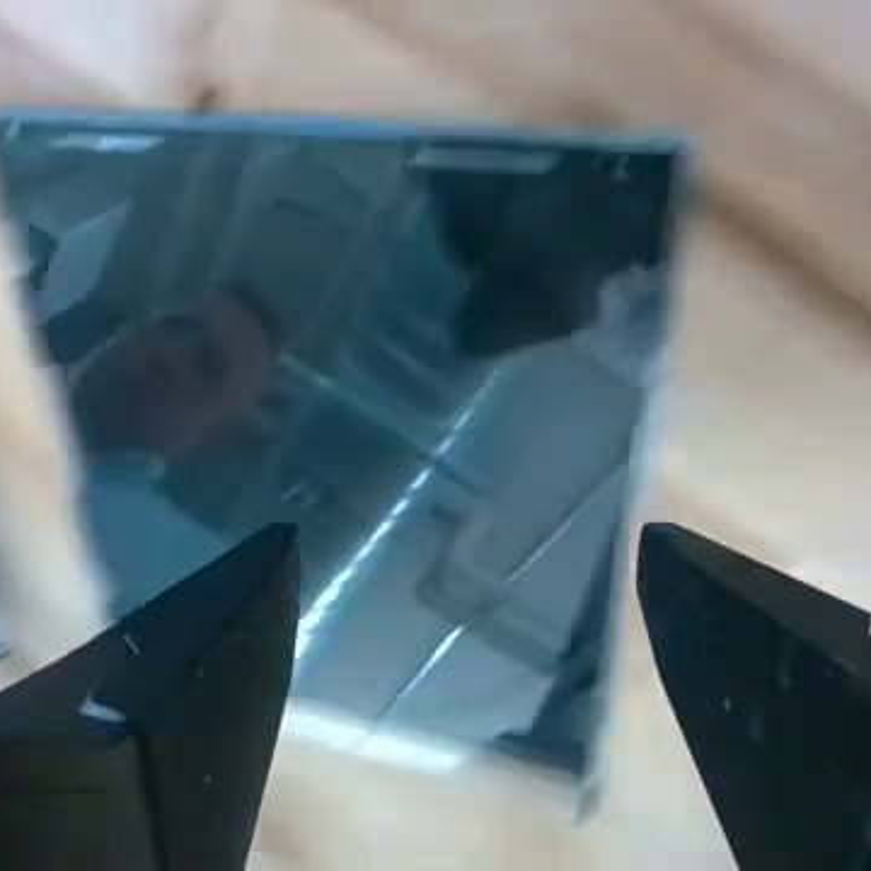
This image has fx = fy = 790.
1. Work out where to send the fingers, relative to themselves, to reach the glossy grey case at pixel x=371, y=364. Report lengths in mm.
left: 18, up: 19, forward: 37
